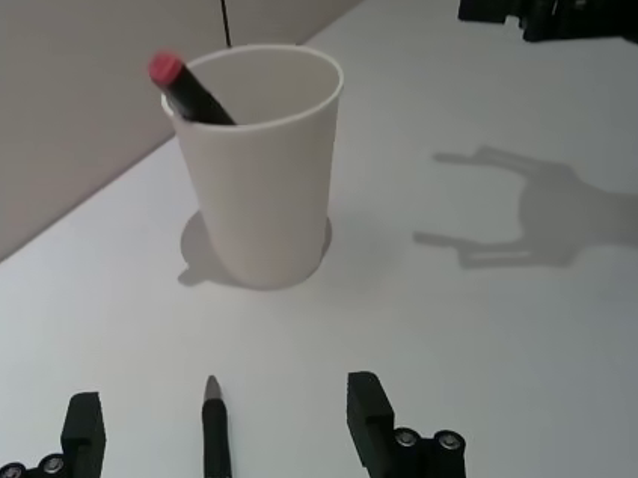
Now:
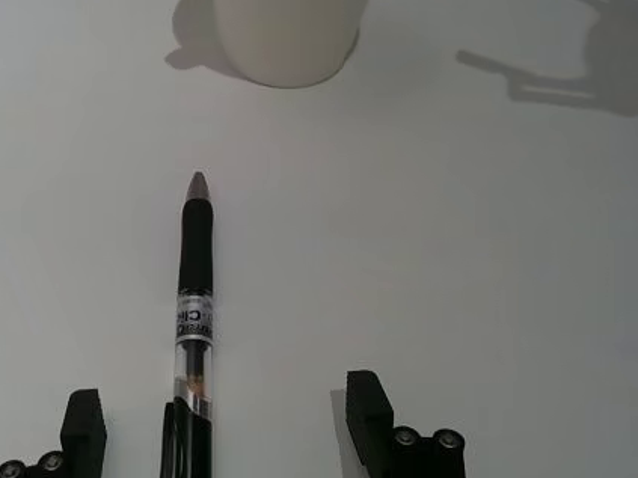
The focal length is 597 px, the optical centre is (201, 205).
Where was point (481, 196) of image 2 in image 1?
[448, 357]
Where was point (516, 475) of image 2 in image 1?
out of view
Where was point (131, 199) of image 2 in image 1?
[162, 404]
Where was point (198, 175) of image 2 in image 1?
[211, 378]
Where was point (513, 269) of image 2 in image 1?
[483, 418]
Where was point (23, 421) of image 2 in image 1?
out of view
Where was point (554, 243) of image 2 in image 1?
[515, 390]
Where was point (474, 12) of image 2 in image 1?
[422, 196]
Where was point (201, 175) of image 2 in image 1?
[214, 378]
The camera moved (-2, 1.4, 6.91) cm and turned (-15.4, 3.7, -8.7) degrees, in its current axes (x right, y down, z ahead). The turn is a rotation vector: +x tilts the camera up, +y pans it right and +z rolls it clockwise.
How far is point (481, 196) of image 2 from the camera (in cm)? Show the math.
Match in image 1: (448, 357)
Lens distortion: small
With the camera's turn undone = (448, 357) rotated by (15.4, -3.7, 8.7) degrees = (383, 223)
Parallax in x = 383 - 481 = -98 px
Pixels from centre = 383 - 201 = 182 px
Depth = (focal length * move right - pixels from centre * move ahead) / parallax = (597 * (-2) - 182 * 6.91) / (-98) = (-1194 - 1257.62) / (-98) = -2451.62 / (-98) = 25.0 cm
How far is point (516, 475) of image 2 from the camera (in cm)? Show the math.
Match in image 1: out of view, so can't triangulate
Estimated depth: about 18.5 cm
